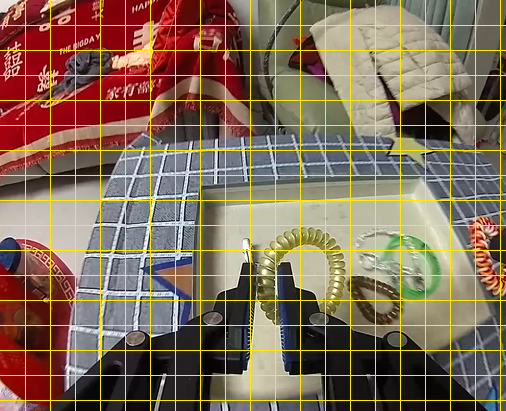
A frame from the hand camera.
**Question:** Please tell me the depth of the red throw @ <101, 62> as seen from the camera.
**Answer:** 0.91 m from the camera.

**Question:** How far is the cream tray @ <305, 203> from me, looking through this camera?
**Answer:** 0.29 m or so.

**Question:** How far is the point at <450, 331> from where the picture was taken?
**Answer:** Depth: 0.18 m.

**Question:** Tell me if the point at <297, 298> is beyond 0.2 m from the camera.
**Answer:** no

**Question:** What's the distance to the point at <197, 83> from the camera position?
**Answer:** 0.71 m or so.

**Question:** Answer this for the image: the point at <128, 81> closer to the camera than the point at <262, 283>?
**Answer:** no

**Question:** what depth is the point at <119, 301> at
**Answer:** Maybe 0.21 m.

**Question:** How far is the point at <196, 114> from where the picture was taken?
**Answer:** 0.87 m, roughly.

